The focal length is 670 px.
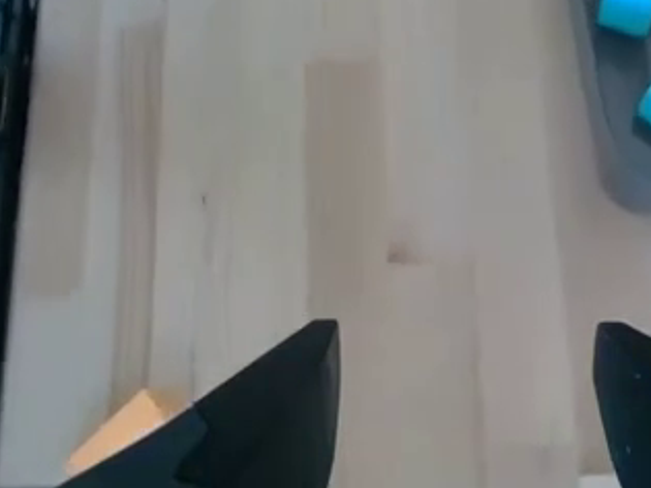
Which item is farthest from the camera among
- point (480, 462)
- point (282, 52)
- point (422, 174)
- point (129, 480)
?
point (282, 52)

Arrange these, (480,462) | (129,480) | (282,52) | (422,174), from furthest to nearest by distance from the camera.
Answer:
(282,52) → (422,174) → (480,462) → (129,480)

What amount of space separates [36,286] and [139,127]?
0.12 metres

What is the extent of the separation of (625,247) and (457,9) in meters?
0.18

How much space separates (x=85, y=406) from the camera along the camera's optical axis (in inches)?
16.20

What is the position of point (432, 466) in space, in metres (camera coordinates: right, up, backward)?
(0.058, -0.119, -0.355)

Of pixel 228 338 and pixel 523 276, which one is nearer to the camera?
pixel 523 276

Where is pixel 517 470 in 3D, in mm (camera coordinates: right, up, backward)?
(101, -119, -343)

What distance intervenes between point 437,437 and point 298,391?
29.7cm

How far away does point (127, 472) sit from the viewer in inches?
2.47

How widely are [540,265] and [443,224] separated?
0.06 metres

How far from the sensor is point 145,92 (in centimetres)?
44.8

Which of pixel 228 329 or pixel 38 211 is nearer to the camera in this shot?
pixel 228 329

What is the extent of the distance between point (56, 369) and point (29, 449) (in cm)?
4.8

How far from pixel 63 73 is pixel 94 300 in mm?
159

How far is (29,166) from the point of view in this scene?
45.8 centimetres

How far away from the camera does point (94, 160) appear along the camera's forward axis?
0.45 meters

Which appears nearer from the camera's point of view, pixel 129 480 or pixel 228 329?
pixel 129 480

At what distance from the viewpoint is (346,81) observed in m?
0.41

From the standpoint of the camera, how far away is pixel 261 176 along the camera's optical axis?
0.41 metres

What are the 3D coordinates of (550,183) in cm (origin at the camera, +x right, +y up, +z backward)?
(12.9, 3.5, -36.9)

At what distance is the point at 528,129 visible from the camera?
37.8cm

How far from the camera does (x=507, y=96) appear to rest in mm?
386
